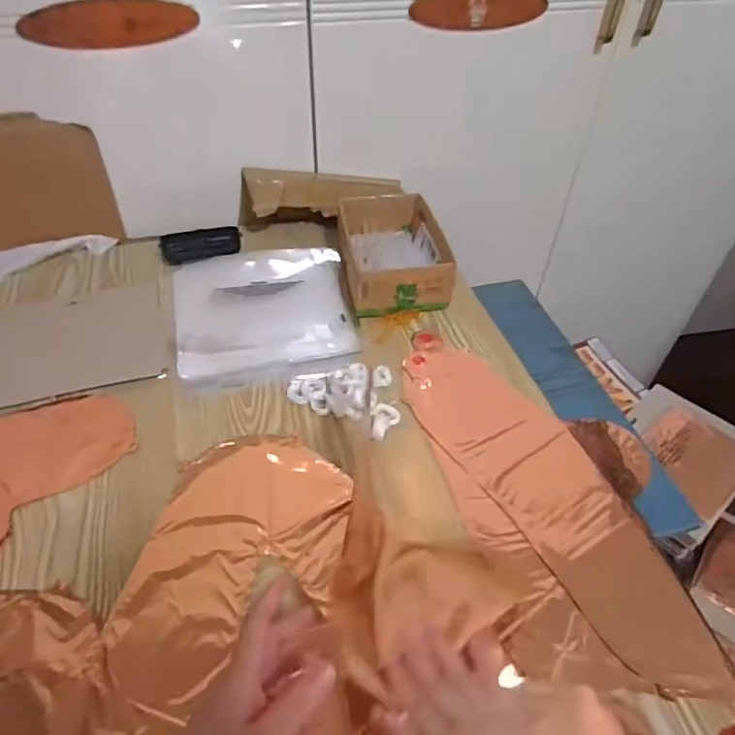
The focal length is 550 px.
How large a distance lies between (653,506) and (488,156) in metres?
0.62

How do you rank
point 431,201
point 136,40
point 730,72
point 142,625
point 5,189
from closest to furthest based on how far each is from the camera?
1. point 142,625
2. point 136,40
3. point 5,189
4. point 431,201
5. point 730,72

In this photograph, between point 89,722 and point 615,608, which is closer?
point 89,722

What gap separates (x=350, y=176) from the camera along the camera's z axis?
870mm

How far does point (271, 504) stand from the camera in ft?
1.67

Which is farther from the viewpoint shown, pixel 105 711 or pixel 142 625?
pixel 142 625

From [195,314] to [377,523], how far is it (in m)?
0.36

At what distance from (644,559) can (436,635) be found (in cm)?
22.8

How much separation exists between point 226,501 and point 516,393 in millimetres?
329

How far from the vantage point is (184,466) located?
54.1 cm

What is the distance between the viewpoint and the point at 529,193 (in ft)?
3.16

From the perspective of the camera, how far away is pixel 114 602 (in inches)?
17.67

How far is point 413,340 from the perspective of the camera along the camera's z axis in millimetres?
675

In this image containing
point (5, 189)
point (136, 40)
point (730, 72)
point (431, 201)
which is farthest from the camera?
point (730, 72)

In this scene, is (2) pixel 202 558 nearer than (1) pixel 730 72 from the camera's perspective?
Yes

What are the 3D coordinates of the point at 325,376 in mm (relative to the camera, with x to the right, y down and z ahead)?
(-47, 10, 611)

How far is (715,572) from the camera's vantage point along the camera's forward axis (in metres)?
0.71

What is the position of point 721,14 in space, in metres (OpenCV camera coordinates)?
(0.699, -0.697, 1.076)

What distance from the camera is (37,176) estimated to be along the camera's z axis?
76.2 centimetres

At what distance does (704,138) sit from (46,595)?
1.43 metres

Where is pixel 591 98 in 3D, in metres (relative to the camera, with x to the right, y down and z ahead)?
(0.357, -0.428, 0.868)

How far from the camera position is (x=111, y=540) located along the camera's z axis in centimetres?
48.7

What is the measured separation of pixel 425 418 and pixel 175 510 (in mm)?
265
